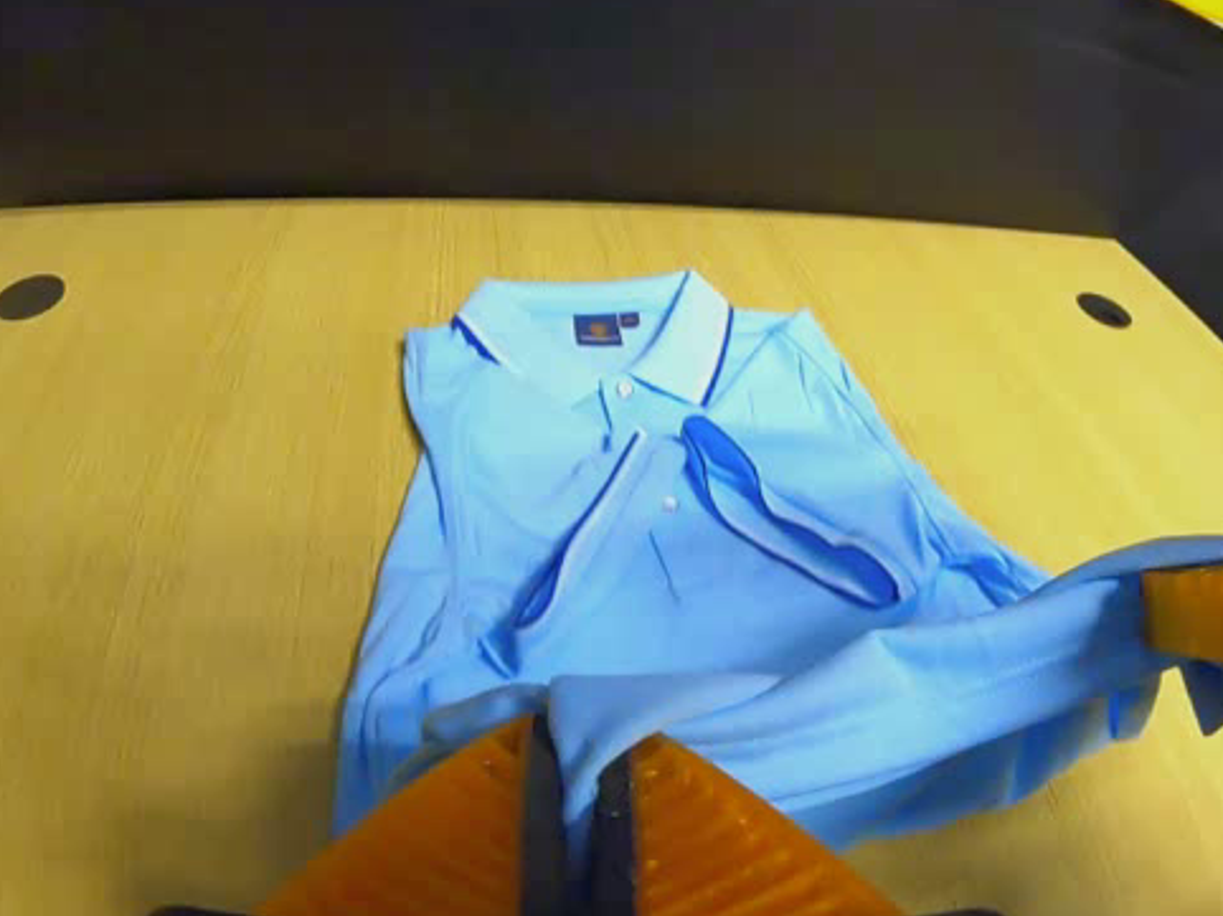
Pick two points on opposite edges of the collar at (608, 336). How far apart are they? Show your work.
Actual size ≈ 14.7 cm
Opposite edges: (465, 334), (726, 339)
Apparent size = √((726 − 465)² + (339 − 334)²) = 261 px
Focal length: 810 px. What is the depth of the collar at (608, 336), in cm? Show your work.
Depth = focal length × actual size / apparent size = 810 × 14.7 / 261 = 45.6 cm
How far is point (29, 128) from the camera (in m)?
0.45
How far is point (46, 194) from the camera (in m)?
0.50
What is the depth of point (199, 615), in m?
0.29
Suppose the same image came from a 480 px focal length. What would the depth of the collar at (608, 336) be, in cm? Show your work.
Depth = focal length × actual size / apparent size = 480 × 14.7 / 261 = 27.0 cm
